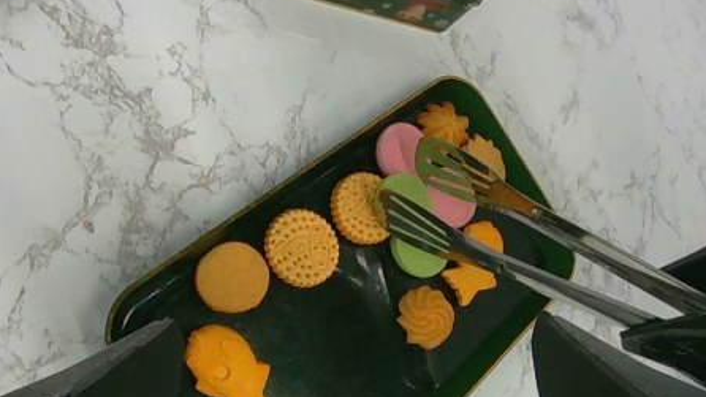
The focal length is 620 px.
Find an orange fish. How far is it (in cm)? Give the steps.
Pixel: (227, 369)
Opposite edges: (196, 389), (262, 362)
Size in pixels = √((262 - 196)² + (389 - 362)²) = 71 px
Physical size ≈ 3.8 cm
Depth = focal length × physical size / size in pixels = 620 × 3.8 / 71 = 33.2 cm
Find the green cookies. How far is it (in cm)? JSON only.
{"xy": [413, 255], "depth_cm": 41.8}
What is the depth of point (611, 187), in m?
0.547
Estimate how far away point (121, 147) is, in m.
0.352
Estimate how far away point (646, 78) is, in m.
0.600
